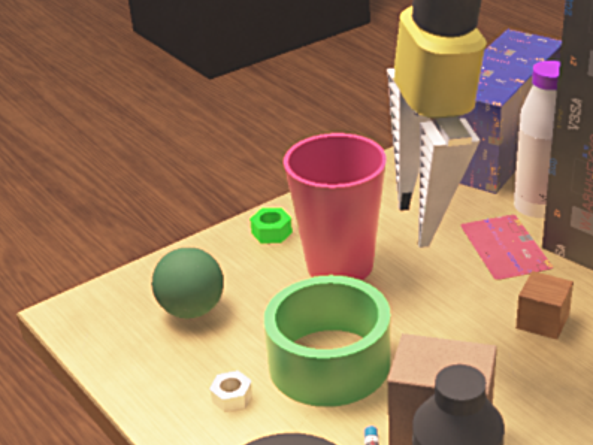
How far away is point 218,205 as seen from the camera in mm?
2088

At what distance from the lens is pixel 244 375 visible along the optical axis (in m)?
0.775

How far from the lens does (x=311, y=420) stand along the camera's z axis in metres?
0.732

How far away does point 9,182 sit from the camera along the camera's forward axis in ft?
7.226

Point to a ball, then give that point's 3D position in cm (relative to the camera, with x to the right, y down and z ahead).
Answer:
(187,282), at (-8.3, 4.6, 79.8)

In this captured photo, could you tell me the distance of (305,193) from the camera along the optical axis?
0.801 meters

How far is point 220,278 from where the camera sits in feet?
2.676

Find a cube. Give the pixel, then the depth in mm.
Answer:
(544, 305), 770 mm

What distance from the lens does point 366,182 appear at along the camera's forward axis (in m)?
0.792
